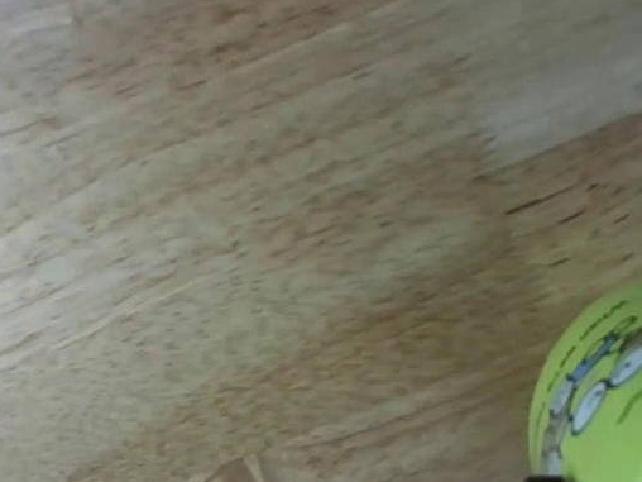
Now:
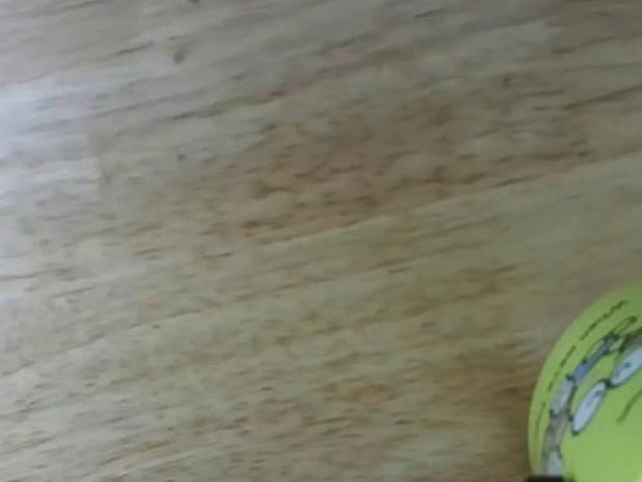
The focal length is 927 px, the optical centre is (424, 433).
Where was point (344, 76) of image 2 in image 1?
out of view
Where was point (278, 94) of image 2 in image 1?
out of view
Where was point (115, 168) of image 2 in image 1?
[85, 11]
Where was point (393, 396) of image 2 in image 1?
[374, 200]
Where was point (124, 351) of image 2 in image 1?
[118, 191]
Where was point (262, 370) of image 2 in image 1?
[249, 191]
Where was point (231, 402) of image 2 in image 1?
[225, 228]
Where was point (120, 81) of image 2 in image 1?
out of view
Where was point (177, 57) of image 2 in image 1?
out of view
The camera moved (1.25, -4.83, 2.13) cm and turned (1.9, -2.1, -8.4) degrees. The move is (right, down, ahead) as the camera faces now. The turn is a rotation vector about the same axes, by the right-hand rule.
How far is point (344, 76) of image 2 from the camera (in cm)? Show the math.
Match in image 1: out of view, so can't triangulate
Depth ~ 22.1 cm
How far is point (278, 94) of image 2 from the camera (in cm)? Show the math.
Match in image 1: out of view, so can't triangulate
Depth ~ 22.3 cm
